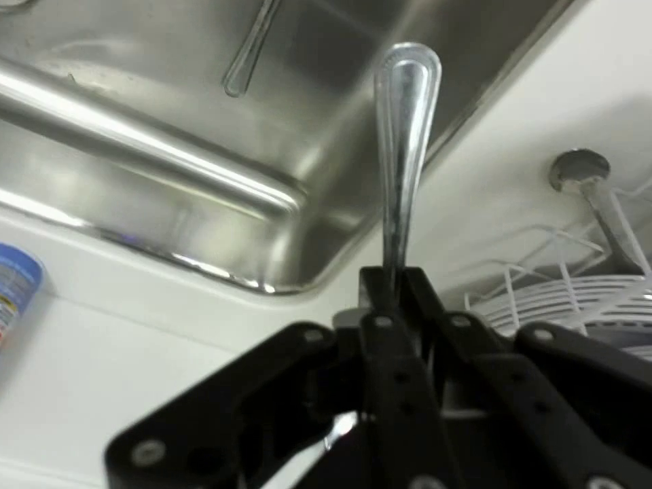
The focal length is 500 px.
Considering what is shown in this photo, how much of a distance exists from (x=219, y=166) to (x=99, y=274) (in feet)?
0.52

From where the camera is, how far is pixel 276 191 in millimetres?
529

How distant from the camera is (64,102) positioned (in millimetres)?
455

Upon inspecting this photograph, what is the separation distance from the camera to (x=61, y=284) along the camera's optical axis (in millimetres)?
479

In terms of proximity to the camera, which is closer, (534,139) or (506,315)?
(534,139)

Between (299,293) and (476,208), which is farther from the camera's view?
(299,293)

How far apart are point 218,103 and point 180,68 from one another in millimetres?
45

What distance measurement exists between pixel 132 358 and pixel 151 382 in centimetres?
3.1

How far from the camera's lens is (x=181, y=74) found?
44.7 centimetres

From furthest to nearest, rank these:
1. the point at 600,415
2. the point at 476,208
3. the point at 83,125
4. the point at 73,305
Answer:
the point at 73,305
the point at 83,125
the point at 476,208
the point at 600,415

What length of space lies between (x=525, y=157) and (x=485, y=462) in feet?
1.00

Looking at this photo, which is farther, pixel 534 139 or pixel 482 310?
pixel 482 310

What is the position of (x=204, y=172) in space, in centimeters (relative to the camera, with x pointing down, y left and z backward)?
(-7.4, 12.5, -50.5)

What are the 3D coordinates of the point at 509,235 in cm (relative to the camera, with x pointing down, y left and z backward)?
(-0.7, -14.6, -40.6)

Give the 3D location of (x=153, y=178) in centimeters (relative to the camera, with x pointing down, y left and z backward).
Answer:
(-6.5, 17.3, -48.9)

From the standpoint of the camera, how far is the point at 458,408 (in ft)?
0.37

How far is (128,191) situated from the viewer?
1.550ft

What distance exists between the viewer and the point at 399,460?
0.07 metres

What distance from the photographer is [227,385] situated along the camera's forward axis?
0.10 metres

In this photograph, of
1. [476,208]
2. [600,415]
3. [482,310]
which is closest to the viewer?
[600,415]

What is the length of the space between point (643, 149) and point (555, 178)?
0.06 meters

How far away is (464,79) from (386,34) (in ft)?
0.27

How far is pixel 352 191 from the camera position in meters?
0.50
